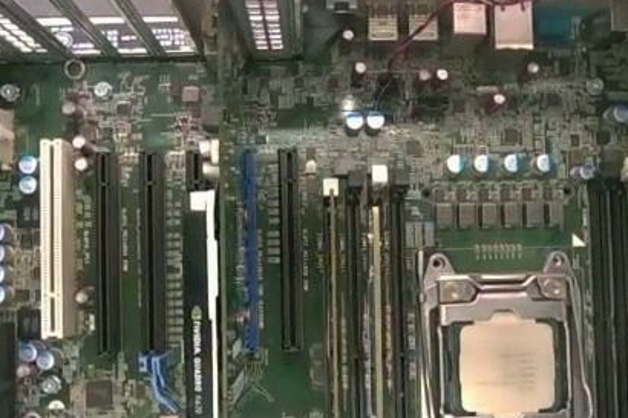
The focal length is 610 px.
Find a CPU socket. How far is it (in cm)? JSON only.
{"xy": [503, 377], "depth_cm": 27.1}
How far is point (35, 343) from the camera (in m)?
0.264
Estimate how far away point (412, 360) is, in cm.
27.5
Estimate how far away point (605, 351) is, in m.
0.278
